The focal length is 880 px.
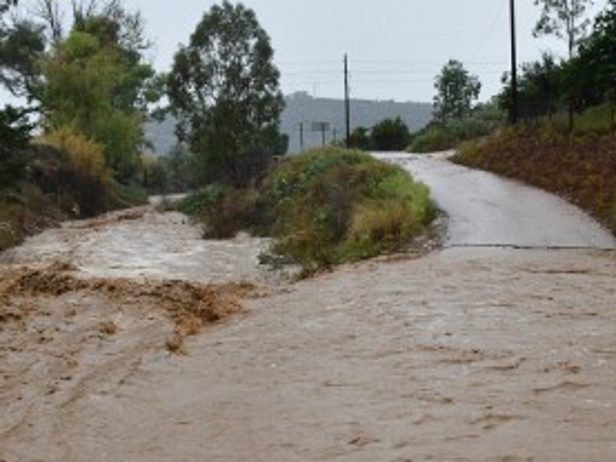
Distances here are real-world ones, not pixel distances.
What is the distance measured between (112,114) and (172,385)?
118ft

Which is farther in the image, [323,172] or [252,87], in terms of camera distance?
[252,87]

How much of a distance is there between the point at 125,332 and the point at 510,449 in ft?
22.9

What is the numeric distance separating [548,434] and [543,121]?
1066 inches

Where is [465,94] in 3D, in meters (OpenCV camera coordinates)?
(10.33, -8.89, 57.23)

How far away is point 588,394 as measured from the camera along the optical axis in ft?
24.3

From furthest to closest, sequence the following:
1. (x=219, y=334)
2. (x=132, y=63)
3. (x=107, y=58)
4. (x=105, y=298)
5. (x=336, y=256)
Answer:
(x=132, y=63), (x=107, y=58), (x=336, y=256), (x=105, y=298), (x=219, y=334)

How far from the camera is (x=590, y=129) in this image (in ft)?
88.4

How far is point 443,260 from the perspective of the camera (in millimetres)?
15648

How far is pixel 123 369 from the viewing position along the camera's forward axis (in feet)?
32.8

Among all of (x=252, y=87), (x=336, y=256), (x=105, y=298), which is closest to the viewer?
(x=105, y=298)

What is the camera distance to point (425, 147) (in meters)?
45.0

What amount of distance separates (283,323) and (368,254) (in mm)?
5751

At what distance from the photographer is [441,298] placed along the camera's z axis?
12.4 meters

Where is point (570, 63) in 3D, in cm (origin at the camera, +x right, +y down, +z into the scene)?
(911, -581, 3022)

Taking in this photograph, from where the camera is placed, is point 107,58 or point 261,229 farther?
point 107,58

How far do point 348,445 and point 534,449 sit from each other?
1.45 m

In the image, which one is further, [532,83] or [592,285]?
[532,83]

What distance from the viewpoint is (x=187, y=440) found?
734cm

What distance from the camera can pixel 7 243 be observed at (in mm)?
22863

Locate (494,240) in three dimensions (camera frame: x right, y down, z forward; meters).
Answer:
(3.70, 0.20, 17.20)

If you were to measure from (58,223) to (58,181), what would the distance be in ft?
14.2

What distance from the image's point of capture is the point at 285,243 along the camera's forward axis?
67.4 feet
